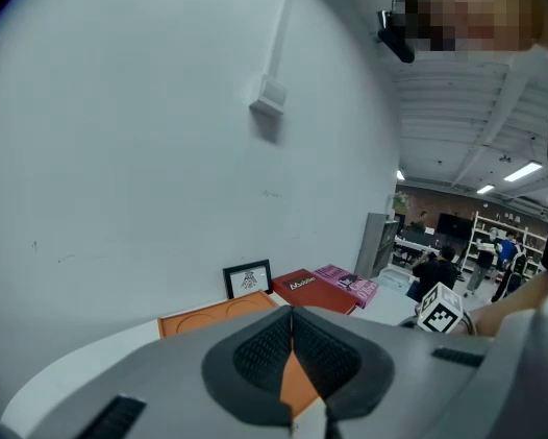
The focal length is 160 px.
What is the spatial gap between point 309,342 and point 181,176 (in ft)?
1.18

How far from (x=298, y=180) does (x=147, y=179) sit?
43.0 centimetres

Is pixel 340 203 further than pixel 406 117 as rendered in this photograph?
No

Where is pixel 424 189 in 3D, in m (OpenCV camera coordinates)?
(4.944, -1.101, 3.910)

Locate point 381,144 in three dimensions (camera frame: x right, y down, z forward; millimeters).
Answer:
(840, -612, 1033)

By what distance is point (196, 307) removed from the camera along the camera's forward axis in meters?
0.38

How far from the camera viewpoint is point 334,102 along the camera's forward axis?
569mm

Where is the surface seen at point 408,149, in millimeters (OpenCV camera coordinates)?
(2846, -1561, 2572)

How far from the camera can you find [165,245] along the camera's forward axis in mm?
312

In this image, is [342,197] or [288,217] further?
[342,197]

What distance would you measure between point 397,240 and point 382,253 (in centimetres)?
211.1

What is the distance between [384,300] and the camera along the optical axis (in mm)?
472

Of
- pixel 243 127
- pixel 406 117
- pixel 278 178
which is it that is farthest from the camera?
pixel 406 117

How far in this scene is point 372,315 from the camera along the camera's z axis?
1.298 ft

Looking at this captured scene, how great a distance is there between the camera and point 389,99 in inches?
41.13

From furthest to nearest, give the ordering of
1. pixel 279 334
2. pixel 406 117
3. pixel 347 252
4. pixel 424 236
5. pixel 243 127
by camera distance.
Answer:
1. pixel 424 236
2. pixel 406 117
3. pixel 347 252
4. pixel 243 127
5. pixel 279 334

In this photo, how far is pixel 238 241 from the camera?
43.0cm

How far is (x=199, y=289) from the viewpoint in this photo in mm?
380

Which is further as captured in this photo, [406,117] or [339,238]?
[406,117]

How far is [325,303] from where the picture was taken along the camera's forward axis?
1.330 ft

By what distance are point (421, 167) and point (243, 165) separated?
4924mm

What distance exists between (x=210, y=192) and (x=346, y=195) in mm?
680

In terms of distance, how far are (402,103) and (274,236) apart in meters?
2.57
